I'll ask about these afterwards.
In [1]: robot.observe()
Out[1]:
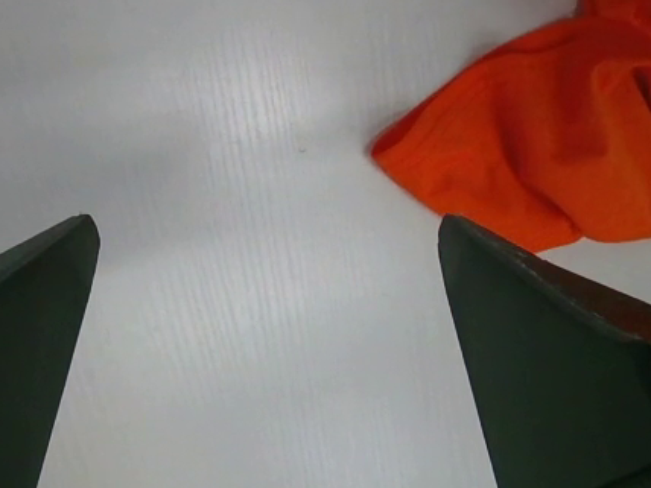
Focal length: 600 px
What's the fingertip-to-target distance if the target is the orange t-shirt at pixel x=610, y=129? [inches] 9.7
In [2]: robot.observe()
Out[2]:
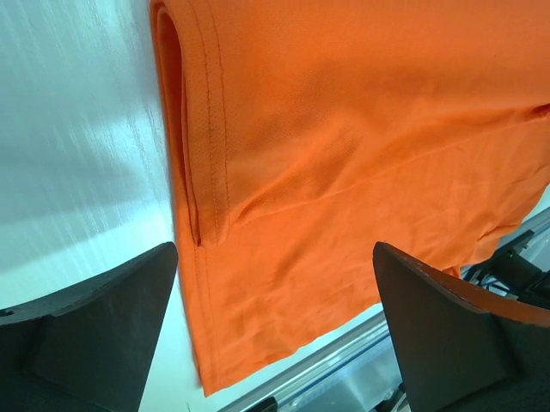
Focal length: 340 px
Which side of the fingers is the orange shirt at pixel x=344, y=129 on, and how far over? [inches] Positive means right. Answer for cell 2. 1.6
